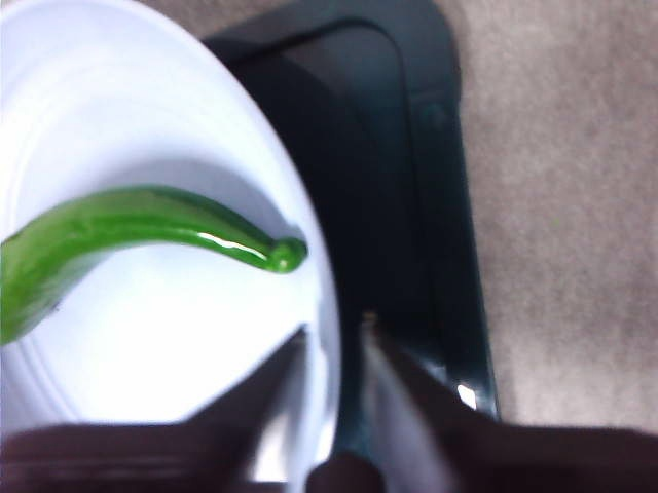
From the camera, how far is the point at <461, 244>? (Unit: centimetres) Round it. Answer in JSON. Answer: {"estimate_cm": 12}
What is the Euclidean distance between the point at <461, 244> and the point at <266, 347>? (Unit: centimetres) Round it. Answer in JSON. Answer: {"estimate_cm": 7}
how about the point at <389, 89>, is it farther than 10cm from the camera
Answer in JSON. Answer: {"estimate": true}
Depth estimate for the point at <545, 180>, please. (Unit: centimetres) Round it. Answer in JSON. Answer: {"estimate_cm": 12}
